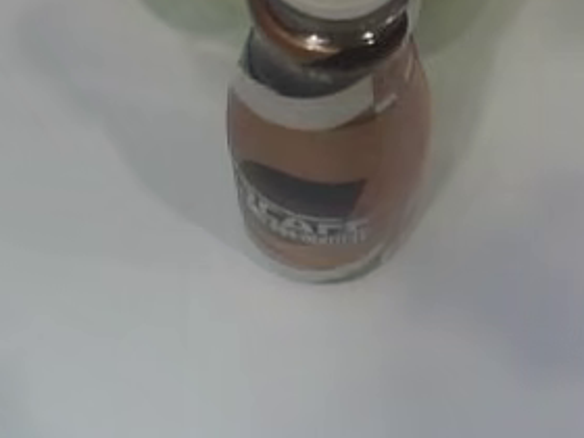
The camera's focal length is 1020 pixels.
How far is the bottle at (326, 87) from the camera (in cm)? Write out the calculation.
Actual size ~ 4.9 cm
Endpoints: (232, 87), (426, 87)
Apparent size = 426 - 232 = 194 px
Depth = focal length * actual size / apparent size = 1020 * 4.9 / 194 = 25.8 cm
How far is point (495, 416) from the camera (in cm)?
34.5
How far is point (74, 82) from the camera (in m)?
0.364
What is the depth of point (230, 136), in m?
0.278
